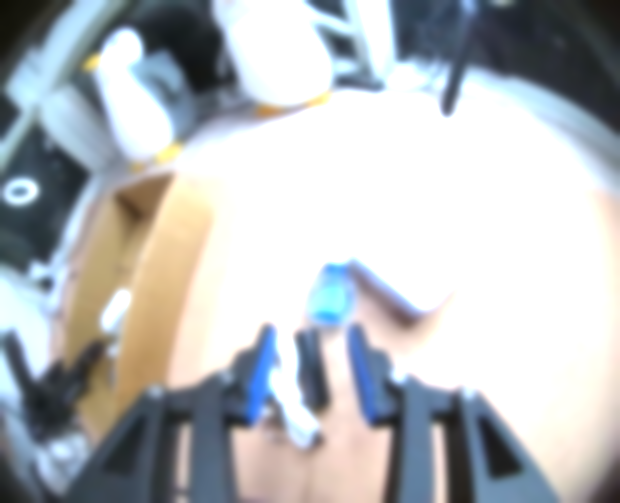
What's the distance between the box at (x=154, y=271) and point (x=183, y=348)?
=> 7.7 cm
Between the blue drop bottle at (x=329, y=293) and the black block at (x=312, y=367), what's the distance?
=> 4.9 cm
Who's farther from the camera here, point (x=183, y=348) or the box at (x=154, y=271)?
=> Point (x=183, y=348)
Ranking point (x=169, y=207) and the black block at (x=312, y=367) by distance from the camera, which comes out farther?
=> Point (x=169, y=207)
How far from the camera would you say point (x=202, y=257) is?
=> 21.5 cm
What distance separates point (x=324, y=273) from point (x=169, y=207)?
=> 13.5 cm
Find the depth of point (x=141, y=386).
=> 14.6 cm
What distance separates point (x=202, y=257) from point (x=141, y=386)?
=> 13.6 cm
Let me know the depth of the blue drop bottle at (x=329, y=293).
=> 15.7 cm
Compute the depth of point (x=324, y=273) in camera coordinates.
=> 16.3 cm
